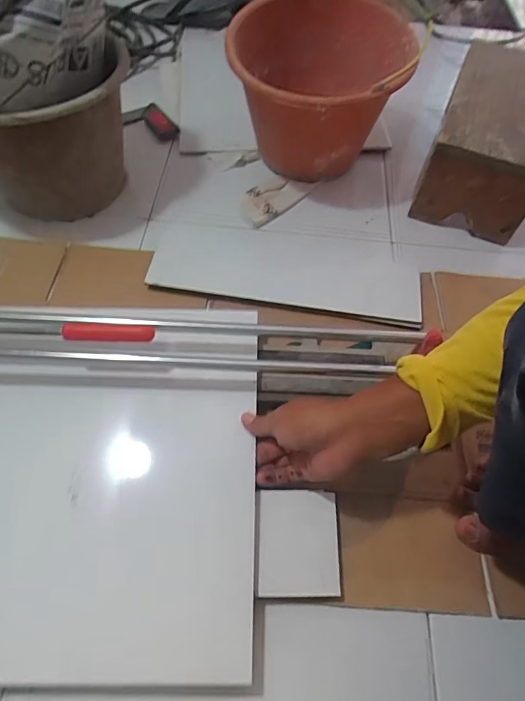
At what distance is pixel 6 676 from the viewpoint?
0.42m

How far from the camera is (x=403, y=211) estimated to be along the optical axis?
788 mm

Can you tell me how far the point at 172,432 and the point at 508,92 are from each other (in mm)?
748

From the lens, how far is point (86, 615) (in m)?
0.45

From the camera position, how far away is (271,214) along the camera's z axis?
76.7 centimetres

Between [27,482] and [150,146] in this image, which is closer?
[27,482]

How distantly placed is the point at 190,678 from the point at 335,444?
24.5 centimetres

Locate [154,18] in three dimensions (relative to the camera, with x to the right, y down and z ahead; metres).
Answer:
(-0.263, -0.807, 1.097)

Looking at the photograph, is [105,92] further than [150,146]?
No

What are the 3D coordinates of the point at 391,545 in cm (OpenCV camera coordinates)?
(14.2, 21.4, 50.6)

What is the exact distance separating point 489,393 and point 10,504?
49.4cm

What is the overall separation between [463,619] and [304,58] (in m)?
0.88

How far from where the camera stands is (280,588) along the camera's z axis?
1.531 feet

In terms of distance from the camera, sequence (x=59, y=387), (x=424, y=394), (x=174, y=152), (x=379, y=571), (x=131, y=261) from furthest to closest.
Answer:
(x=174, y=152) > (x=131, y=261) > (x=59, y=387) > (x=379, y=571) > (x=424, y=394)

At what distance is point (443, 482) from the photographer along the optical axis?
54.7 cm

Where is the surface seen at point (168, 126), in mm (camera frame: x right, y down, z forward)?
(-188, -447, 903)

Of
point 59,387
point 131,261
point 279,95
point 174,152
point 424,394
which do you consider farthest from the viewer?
point 174,152

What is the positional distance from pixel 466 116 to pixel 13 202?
28.26 inches

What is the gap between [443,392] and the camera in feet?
1.37

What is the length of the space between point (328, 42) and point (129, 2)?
0.63 m

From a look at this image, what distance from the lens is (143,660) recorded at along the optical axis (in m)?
0.42

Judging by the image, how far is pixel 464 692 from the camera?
45.3 centimetres
